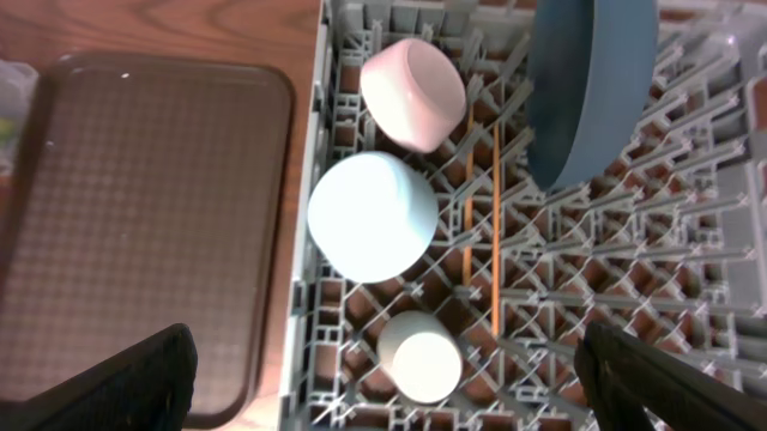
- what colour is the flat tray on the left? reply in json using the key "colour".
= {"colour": "brown"}
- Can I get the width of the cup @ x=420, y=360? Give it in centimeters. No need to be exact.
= 6
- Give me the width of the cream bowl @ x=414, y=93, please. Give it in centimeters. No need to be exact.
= 11
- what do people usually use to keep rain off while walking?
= an umbrella
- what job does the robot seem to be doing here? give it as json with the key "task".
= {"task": "handling dishes at a dish rack"}
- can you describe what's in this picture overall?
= it's a top-down view of a dish rack on a reddish-brown wooden surface, holding some light-coloured rounded dishes, a dark blue-grey dish and a couple of thin orange sticks. a brown tray lies flat beside the rack, and black gripper fingers poke in at the bottom corners.
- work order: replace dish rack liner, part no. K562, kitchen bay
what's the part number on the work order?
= K562
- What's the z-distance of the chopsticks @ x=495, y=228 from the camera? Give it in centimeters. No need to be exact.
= 44
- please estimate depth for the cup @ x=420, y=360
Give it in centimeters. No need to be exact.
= 33
